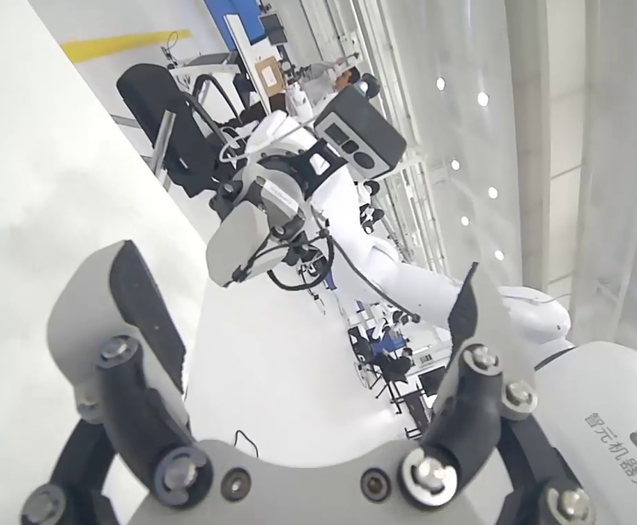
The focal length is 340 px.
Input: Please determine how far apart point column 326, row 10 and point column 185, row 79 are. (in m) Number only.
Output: 4.597
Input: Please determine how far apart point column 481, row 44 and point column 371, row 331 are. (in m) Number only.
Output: 4.527
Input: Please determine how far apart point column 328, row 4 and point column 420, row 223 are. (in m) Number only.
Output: 4.067
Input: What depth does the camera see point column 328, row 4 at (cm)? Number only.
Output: 513.7
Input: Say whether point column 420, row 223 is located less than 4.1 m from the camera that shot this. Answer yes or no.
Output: No
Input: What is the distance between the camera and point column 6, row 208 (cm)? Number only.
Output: 29.3
